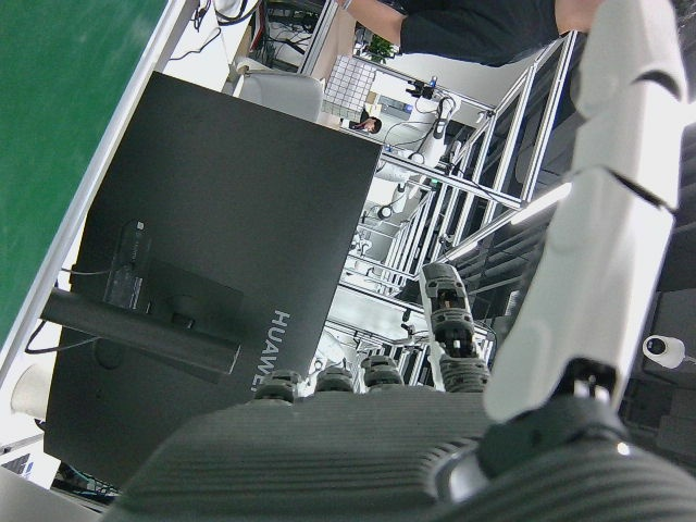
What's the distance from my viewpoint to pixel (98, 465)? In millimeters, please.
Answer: 643 millimeters
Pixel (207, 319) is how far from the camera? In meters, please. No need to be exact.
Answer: 0.59 meters
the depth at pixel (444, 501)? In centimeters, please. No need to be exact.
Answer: 7 centimeters
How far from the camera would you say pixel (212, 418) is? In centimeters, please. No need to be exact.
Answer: 10 centimeters
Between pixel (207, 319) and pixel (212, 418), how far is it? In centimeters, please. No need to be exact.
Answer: 52 centimeters
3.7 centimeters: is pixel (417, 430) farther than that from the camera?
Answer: yes
